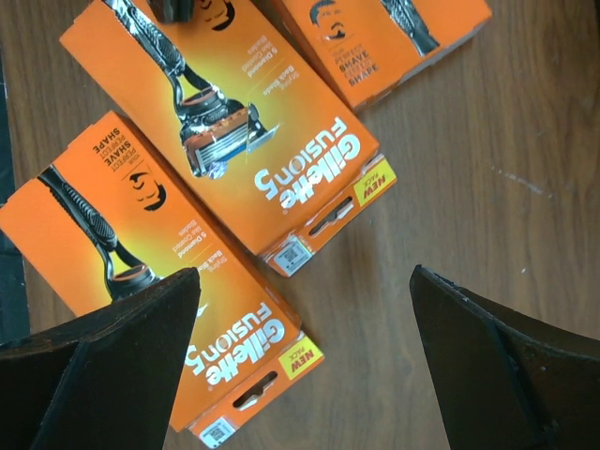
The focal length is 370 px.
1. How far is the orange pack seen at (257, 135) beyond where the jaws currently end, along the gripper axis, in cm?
10.2 centimeters
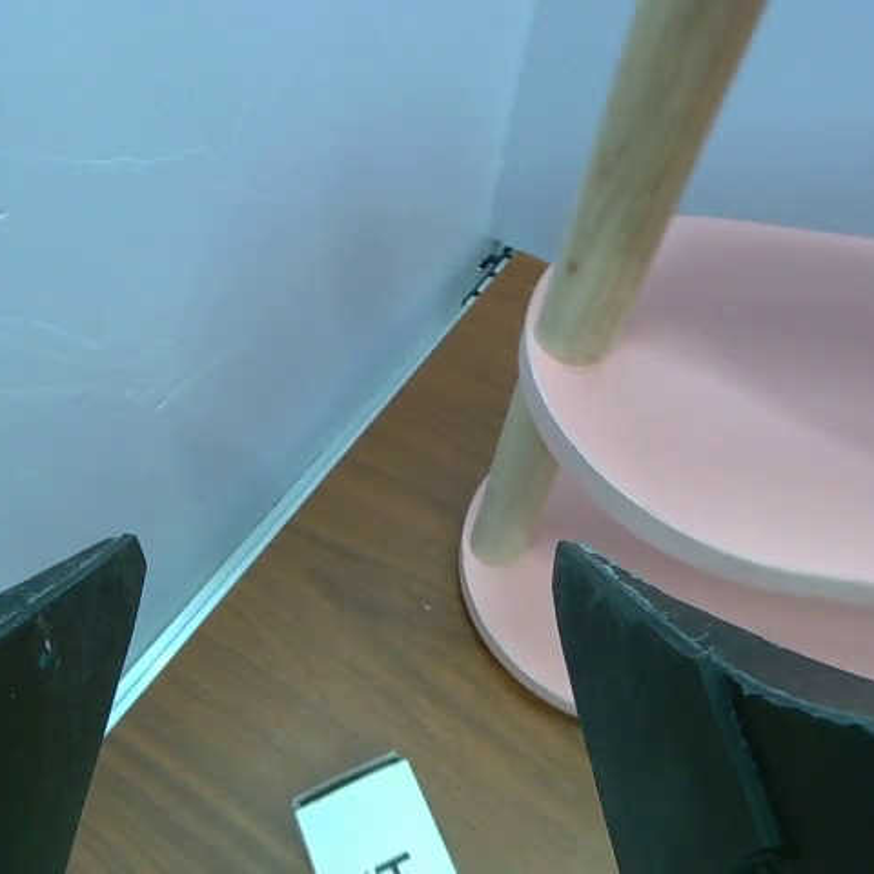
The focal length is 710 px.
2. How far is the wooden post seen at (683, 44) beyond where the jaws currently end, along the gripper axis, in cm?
10.5 centimeters
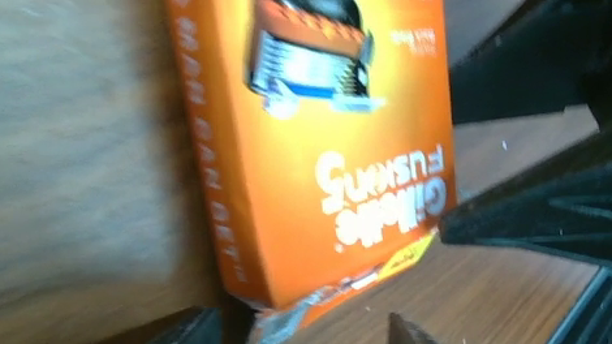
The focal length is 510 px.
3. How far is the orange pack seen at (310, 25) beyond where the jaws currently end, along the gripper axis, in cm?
5.7 centimeters
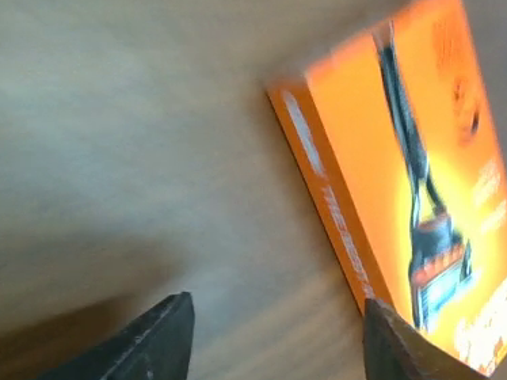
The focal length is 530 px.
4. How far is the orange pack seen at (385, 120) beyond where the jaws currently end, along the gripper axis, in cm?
8.5 centimeters
